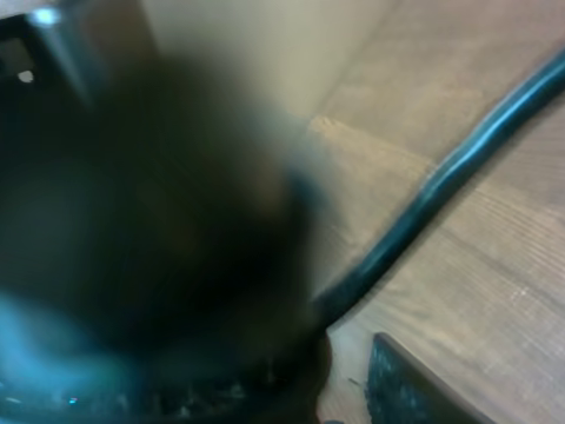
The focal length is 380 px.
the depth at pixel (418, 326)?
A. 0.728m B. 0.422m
B
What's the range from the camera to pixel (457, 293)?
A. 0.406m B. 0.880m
A
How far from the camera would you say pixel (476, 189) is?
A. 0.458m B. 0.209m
A
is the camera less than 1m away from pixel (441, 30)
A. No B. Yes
B
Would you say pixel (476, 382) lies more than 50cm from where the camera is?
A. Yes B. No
B
